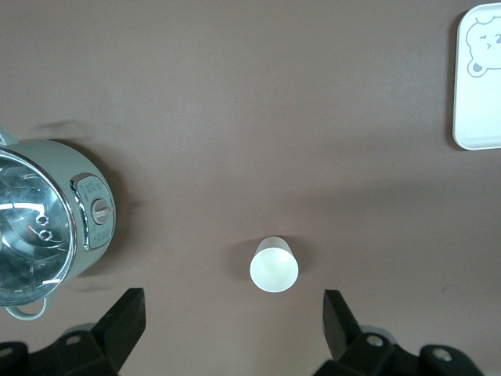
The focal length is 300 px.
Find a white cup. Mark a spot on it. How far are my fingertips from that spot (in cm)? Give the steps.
Where the fingertips would meet: pixel (233, 306), depth ≈ 16.4 cm
White cup: pixel (274, 264), depth ≈ 47.8 cm
Forward = object depth - fingertip depth = 47.8 - 16.4 = 31.4 cm
Right of the fingertips ≈ 4.4 cm
Down from the fingertips ≈ 5.3 cm
Total distance = √(forward² + right² + down²) = √(31.4² + 4.4² + 5.3²) = 32.1 cm
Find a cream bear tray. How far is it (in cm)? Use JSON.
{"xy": [477, 101], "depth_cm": 49.5}
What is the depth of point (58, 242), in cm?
49.9
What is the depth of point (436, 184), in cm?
52.6
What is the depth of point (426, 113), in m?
0.504
